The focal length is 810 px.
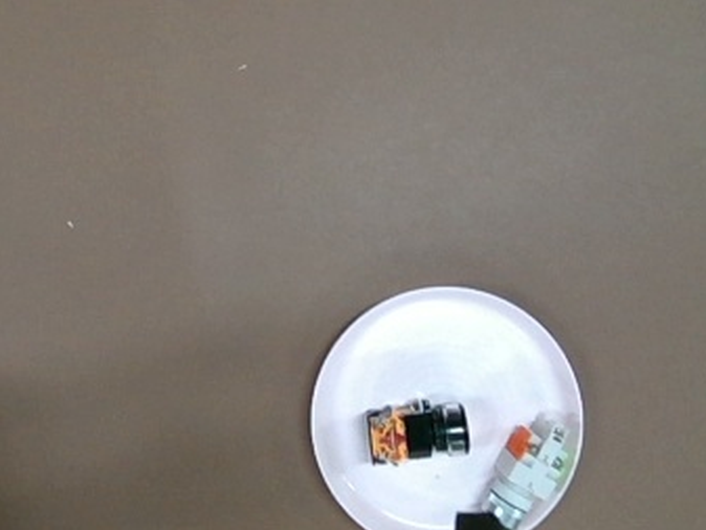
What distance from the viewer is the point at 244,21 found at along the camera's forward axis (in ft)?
1.877

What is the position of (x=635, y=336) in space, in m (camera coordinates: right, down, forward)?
(0.195, 0.049, 0.589)

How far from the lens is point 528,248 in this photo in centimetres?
58.5

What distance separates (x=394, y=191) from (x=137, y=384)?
0.230 metres

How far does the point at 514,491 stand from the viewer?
0.561 m

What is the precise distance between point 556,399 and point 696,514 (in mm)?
126

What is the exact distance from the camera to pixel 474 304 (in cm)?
57.7

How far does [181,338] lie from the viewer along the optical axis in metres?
0.573

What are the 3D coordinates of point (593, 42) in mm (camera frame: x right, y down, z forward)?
(168, -157, 586)

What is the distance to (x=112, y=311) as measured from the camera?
57.0cm

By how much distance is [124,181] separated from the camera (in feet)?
1.868

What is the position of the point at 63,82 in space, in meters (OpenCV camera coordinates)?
(-0.210, -0.133, 0.566)

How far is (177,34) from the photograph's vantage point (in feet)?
1.869

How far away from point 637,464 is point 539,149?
22.9 cm

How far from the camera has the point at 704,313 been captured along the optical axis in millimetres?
591

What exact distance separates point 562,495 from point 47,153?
439 mm

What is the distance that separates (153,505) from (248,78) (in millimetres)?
313

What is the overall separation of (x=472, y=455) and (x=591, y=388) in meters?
0.096
